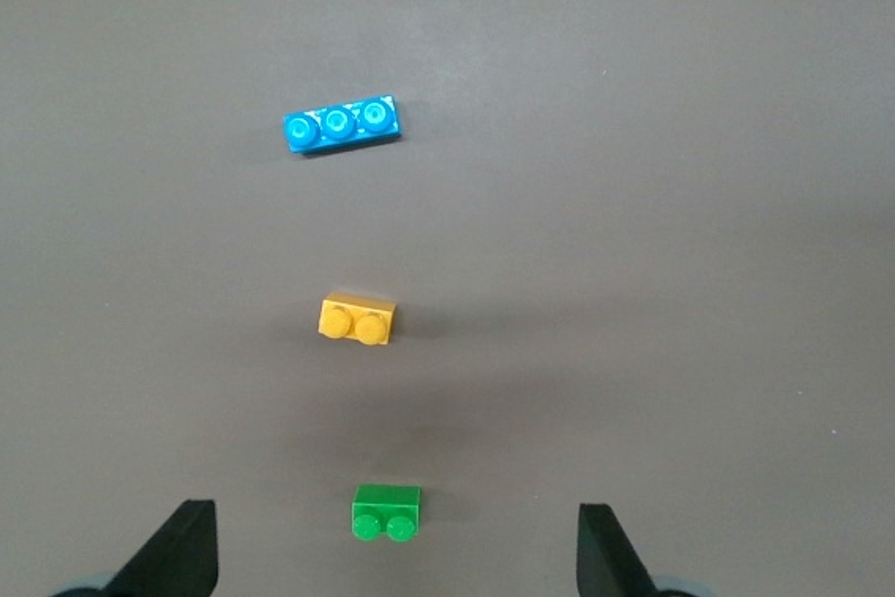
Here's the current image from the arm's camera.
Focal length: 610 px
[request] Does the green brick at (x=385, y=512) measure under 3 inches across? (Y/N)
[reply] Y
[request] quick one: in the image, would the yellow block at (x=357, y=316) go down or up to get to the green brick at (x=385, y=512)?
[reply] Down
[request] From the green brick at (x=385, y=512), in which camera directions and by how much does the blue brick at (x=341, y=125) lie? Left/right, up/down, forward/back please.
[reply] 1.2 inches to the left; 13.7 inches up; 2.8 inches back
